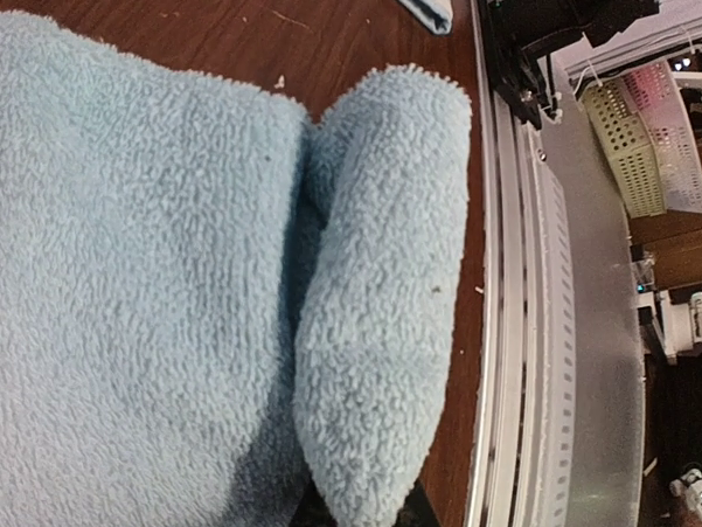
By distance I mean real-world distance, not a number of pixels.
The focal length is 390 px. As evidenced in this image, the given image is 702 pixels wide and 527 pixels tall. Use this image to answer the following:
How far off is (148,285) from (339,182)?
0.044 m

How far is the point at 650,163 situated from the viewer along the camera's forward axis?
1.635ft

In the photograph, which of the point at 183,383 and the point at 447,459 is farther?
the point at 447,459

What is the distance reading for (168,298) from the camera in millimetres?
68

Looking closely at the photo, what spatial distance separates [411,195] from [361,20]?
0.414 ft

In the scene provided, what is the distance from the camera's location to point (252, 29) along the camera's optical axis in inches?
4.47

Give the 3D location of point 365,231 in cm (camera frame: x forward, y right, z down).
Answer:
(7.6, 0.3, -0.6)

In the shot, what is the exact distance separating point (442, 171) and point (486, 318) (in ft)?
0.356

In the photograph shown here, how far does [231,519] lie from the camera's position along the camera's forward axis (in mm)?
68

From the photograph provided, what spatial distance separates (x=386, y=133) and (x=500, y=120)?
198mm

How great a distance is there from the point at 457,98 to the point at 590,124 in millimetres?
614

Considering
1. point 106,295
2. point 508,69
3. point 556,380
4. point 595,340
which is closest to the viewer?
point 106,295

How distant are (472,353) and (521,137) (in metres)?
0.183

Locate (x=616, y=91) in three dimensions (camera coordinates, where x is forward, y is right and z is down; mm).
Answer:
(481, 415, -272)

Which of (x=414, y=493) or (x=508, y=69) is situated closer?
(x=414, y=493)

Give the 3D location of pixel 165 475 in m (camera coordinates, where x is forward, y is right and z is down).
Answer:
(0.061, -0.035, 0.040)

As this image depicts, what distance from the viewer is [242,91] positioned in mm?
79

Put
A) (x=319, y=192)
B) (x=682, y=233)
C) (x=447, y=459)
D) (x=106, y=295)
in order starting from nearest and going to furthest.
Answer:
(x=106, y=295) < (x=319, y=192) < (x=447, y=459) < (x=682, y=233)

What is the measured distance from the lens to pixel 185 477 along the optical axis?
6.3 cm

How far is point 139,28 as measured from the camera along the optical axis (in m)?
0.086

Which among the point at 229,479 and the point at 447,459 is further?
the point at 447,459

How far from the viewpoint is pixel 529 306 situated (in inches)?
8.10

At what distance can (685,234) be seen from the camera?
164.8 centimetres
